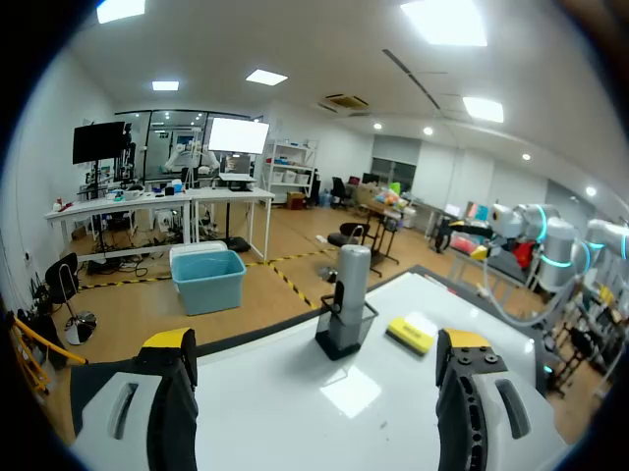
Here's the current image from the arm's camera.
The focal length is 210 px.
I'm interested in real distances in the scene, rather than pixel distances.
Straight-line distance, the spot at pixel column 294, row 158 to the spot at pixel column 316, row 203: one hundred thirty-three centimetres.
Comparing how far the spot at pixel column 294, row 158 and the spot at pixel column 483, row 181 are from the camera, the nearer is the spot at pixel column 483, row 181.
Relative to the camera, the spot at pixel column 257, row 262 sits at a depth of two hundred seventeen centimetres.
